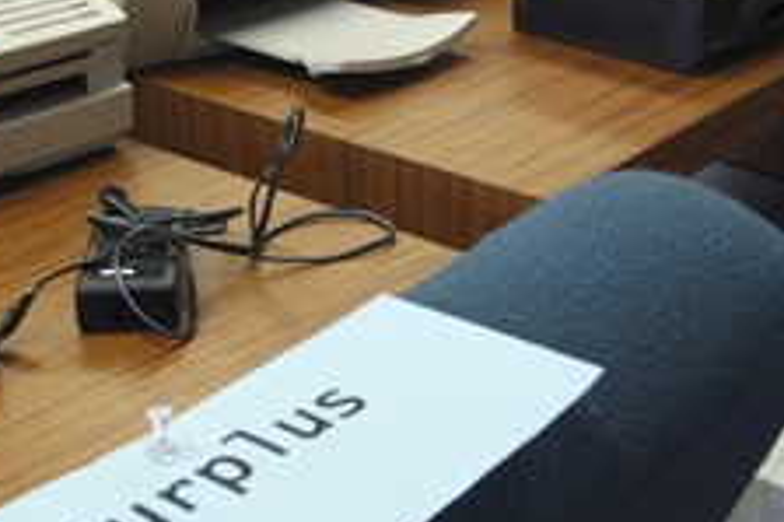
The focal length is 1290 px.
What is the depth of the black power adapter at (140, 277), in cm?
83.2
